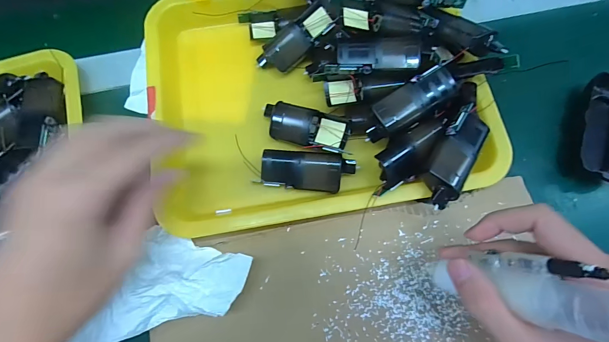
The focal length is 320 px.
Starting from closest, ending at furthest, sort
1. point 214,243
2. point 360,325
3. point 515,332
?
point 515,332
point 360,325
point 214,243

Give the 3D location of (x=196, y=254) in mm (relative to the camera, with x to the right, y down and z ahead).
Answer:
(-99, 77, 295)

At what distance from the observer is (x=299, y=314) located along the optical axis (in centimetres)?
28.2

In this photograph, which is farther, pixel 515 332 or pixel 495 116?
pixel 495 116

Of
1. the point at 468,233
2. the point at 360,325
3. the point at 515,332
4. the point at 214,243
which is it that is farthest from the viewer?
the point at 214,243

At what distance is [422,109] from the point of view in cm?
29.0

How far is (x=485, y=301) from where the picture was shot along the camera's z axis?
7.41 inches

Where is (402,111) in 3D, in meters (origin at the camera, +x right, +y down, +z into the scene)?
(0.089, -0.054, 0.291)

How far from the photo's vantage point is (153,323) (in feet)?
0.88

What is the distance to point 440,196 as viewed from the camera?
26.5 centimetres

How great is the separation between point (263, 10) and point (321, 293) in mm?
306

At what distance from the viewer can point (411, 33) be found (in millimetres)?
300

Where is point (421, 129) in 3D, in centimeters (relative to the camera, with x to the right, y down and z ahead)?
(10.4, -3.7, 28.6)

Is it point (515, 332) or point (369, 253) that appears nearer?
point (515, 332)

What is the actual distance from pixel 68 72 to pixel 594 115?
21.80 inches

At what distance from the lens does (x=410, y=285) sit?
11.26 inches

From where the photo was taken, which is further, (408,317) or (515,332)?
(408,317)

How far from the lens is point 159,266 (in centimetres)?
28.7

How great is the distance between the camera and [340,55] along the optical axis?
0.975 feet

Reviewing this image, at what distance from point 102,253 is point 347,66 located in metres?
0.24

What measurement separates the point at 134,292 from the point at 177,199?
85 mm

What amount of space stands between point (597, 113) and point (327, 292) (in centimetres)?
33.7

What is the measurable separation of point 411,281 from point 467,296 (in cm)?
9.5
